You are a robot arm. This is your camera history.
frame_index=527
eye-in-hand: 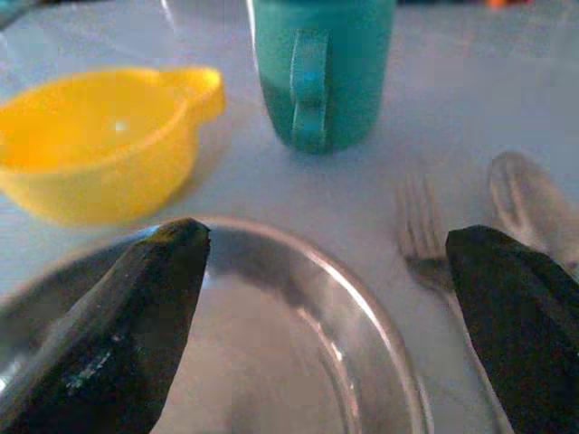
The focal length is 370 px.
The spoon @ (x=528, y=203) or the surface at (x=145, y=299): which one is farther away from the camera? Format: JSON {"result": "spoon @ (x=528, y=203)"}
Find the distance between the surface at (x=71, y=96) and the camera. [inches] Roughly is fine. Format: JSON {"result_in": 9}
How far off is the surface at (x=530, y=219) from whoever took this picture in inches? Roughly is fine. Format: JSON {"result_in": 7}
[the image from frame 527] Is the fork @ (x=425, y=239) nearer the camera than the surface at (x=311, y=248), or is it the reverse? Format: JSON {"result": "surface at (x=311, y=248)"}
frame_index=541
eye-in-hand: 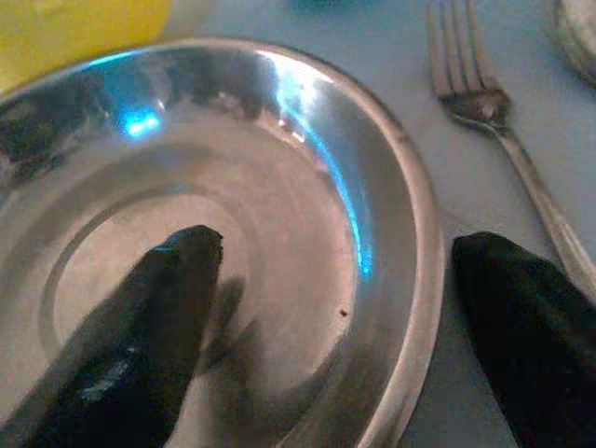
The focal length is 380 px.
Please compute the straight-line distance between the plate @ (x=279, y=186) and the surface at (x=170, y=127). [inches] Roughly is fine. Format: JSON {"result_in": 2}
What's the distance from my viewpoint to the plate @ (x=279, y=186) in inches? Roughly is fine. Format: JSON {"result_in": 5}
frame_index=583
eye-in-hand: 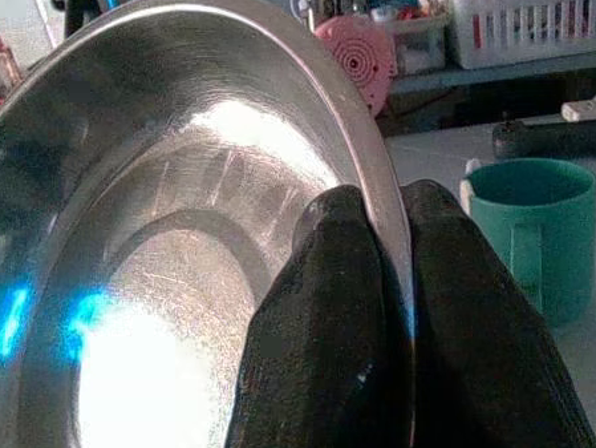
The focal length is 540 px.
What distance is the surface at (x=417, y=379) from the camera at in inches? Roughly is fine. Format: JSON {"result_in": 3}
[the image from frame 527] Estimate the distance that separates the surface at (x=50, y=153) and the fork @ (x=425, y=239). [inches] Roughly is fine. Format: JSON {"result_in": 8}
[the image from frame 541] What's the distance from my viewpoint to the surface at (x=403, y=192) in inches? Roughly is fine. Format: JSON {"result_in": 3}
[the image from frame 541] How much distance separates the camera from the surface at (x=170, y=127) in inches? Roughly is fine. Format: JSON {"result_in": 6}
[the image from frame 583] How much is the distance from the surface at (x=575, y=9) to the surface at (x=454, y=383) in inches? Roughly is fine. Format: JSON {"result_in": 31}
